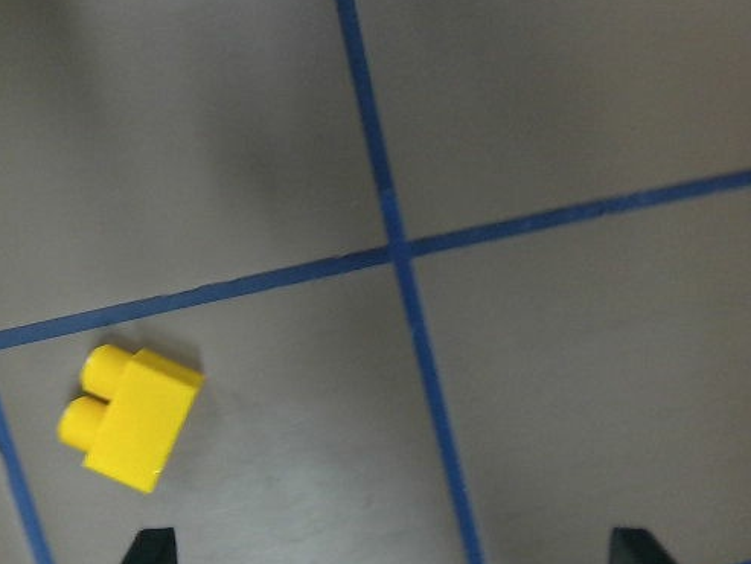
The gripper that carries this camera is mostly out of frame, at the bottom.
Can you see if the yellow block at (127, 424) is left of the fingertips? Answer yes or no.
yes
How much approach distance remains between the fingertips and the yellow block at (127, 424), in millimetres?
roughly 203 mm
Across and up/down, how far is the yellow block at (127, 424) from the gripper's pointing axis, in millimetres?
124 mm left, then 36 mm down
